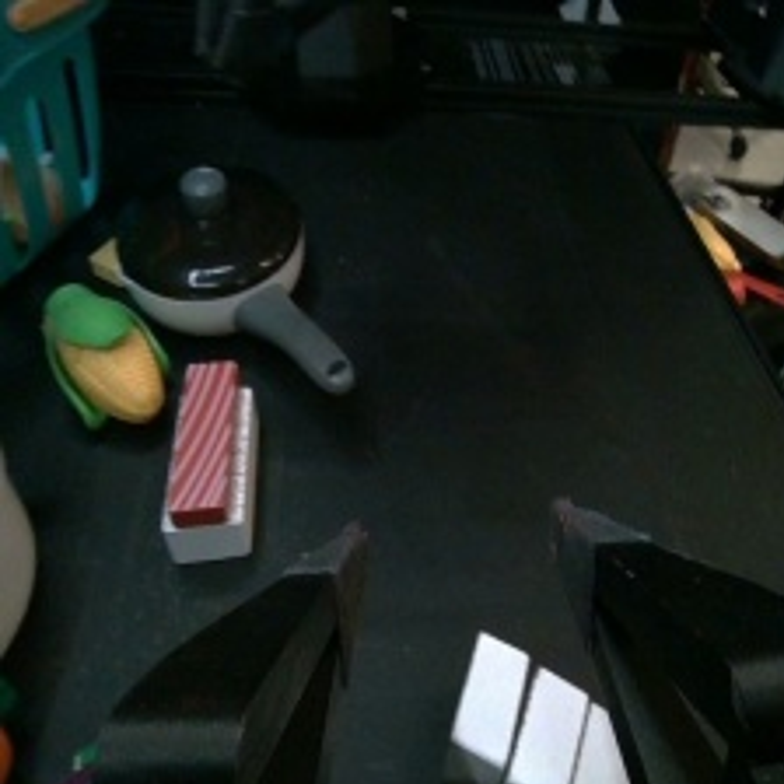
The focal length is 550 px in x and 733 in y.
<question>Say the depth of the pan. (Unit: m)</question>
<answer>0.308 m</answer>
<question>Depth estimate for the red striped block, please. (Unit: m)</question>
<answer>0.261 m</answer>
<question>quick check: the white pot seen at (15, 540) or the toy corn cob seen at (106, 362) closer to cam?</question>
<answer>The white pot</answer>
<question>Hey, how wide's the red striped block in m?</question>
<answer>0.026 m</answer>
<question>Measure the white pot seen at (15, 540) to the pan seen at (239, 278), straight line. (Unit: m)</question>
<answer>0.144 m</answer>
